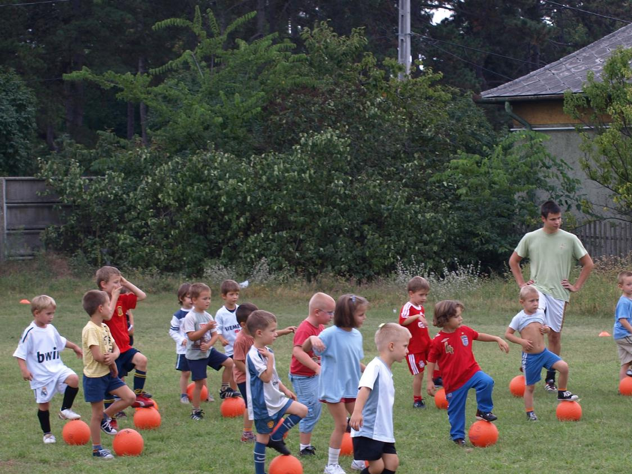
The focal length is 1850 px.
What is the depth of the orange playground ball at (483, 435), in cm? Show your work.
Edges: (468, 434), (498, 434)
Physical size ≈ 27.8 cm
Size in the image = 498 - 468 = 30 px
Depth = focal length · physical size / size in the image = 1850 · 27.8 / 30 = 1714.3 cm
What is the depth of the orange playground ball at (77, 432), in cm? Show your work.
Edges: (61, 432), (90, 432)
Physical size ≈ 26.9 cm
Size in the image = 90 - 61 = 29 px
Depth = focal length · physical size / size in the image = 1850 · 26.9 / 29 = 1716.0 cm
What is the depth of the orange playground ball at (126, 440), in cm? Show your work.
Edges: (112, 442), (143, 442)
Physical size ≈ 28.0 cm
Size in the image = 143 - 112 = 31 px
Depth = focal length · physical size / size in the image = 1850 · 28.0 / 31 = 1671.0 cm
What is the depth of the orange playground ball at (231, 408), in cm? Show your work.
Edges: (220, 407), (245, 407)
Physical size ≈ 27.3 cm
Size in the image = 245 - 220 = 25 px
Depth = focal length · physical size / size in the image = 1850 · 27.3 / 25 = 2020.2 cm
